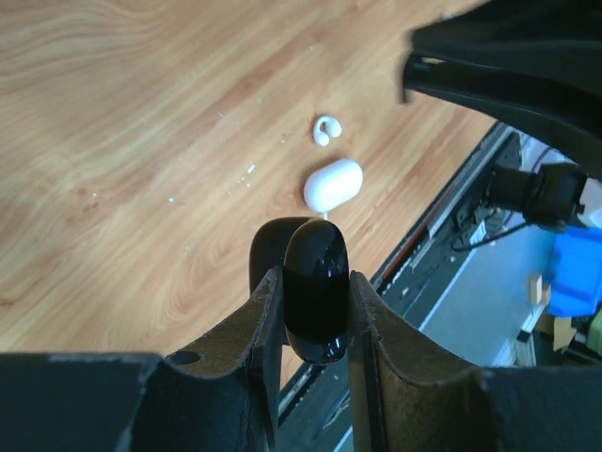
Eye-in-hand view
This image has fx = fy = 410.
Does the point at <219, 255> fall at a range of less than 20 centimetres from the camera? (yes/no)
No
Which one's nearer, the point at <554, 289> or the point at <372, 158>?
The point at <372, 158>, I think.
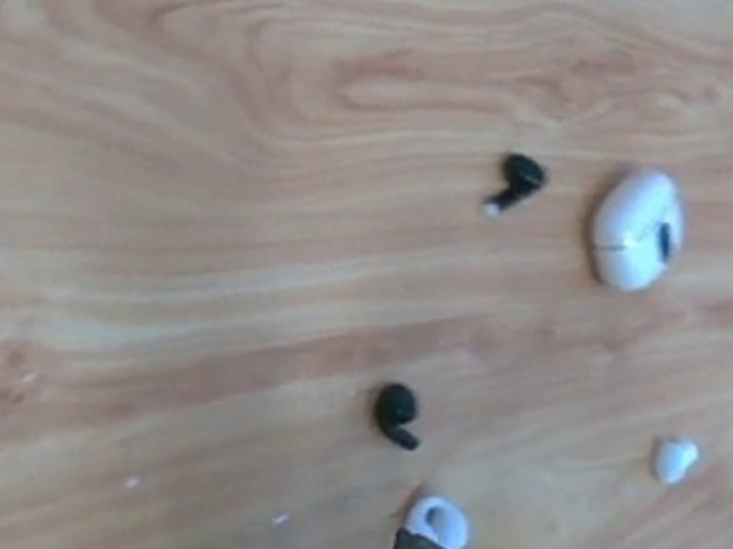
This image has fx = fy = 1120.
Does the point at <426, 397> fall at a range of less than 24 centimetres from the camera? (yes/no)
No
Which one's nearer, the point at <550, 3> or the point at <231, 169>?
The point at <231, 169>, I think.
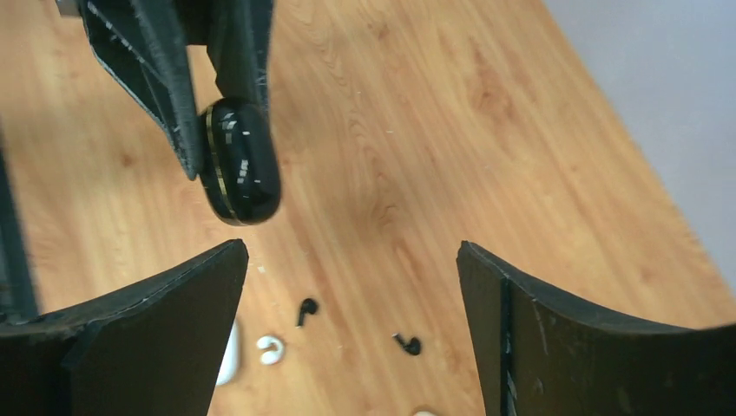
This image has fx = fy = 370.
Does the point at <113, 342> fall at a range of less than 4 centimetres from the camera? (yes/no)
No
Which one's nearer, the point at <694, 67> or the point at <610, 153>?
The point at <694, 67>, I think.
